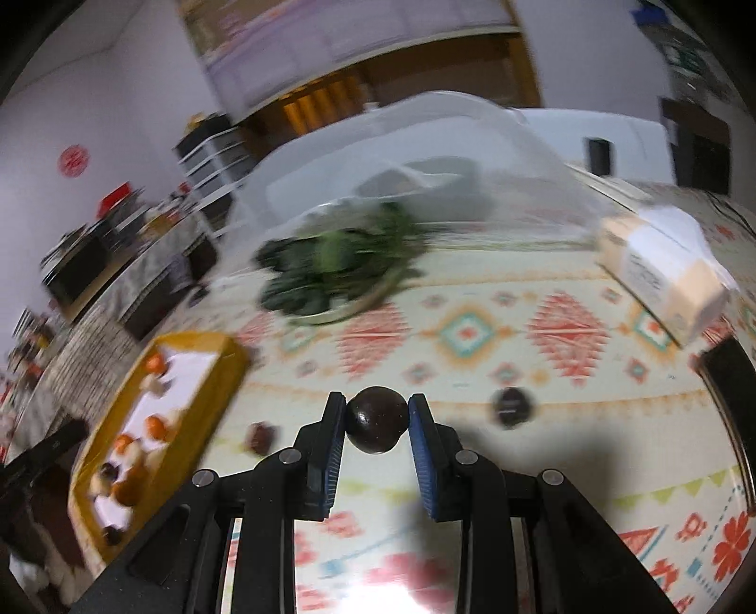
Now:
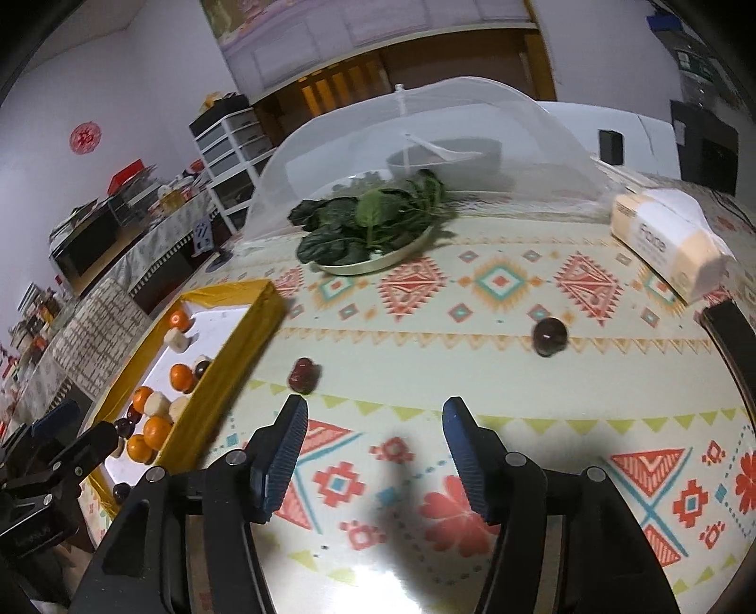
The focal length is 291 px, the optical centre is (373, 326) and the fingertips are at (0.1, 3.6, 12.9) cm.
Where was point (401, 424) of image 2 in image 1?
[350, 499]
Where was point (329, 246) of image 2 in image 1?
[289, 295]
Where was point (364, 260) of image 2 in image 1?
[323, 310]
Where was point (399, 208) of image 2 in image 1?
[358, 249]
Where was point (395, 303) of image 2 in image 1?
[353, 361]
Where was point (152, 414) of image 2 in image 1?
[130, 465]
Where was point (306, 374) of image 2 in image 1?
[266, 439]
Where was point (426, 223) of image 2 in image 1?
[385, 267]
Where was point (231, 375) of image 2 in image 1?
[197, 433]
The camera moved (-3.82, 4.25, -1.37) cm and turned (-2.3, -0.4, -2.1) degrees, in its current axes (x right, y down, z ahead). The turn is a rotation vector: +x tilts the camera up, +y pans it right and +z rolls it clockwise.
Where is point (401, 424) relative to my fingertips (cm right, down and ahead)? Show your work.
In image 1: (350, 499)
Lens distortion: too large to triangulate
Depth ~ 19.1 cm
Right of the camera ~ 1.9 cm
Down from the camera ~ 6.8 cm
From the fingertips = (right, down, depth) - fingertips = (1.9, 6.8, 19.1) - (0.1, 3.6, 12.9) = (1.8, 3.2, 6.2) cm
Is that point where the fingertips would close? no
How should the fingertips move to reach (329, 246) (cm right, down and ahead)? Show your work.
In image 1: (289, 295)
Lens distortion: small
With the camera's turn undone = (289, 295) rotated by (2.3, 0.4, 2.1) degrees = (292, 280)
Shift in x = 292 - 329 = -37 px
Pixels from centre = 292 - 373 = -81 px
Depth = (focal length * move right - pixels from centre * move ahead) / shift = (291 * (-3.82) - (-81) * (-1.37)) / (-37) = (-1111.62 - 110.97) / (-37) = -1222.59 / (-37) = 33.0 cm
Right of the camera ~ -5.2 cm
Down from the camera ~ -9.3 cm
From the fingertips = (right, down, depth) - fingertips = (-5.2, -9.3, 33.0) - (0.1, 3.6, 12.9) = (-5.3, -12.9, 20.1) cm
Is that point where the fingertips would close? no
